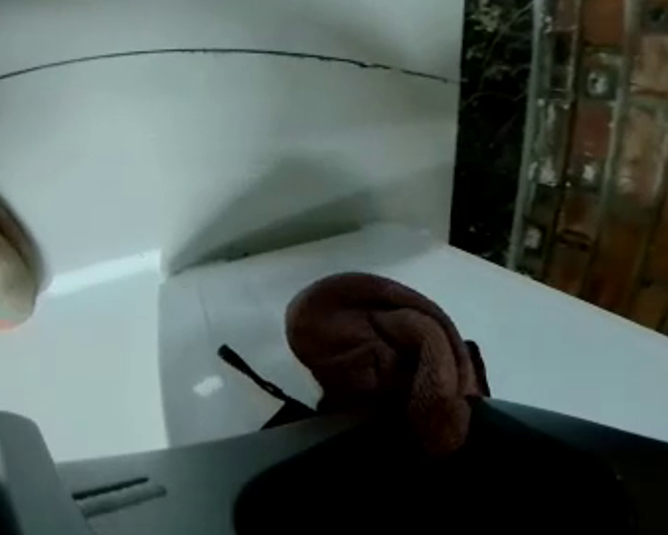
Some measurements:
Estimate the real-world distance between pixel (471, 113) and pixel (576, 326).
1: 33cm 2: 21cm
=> 1
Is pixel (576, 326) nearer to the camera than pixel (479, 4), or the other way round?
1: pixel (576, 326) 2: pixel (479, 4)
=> 1
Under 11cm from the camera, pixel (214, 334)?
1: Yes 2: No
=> 2
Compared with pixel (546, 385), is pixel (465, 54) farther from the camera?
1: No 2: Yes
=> 2
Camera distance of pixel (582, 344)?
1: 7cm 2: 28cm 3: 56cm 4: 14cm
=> 4
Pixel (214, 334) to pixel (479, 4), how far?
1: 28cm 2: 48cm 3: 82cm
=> 2
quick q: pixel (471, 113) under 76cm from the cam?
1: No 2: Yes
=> 2
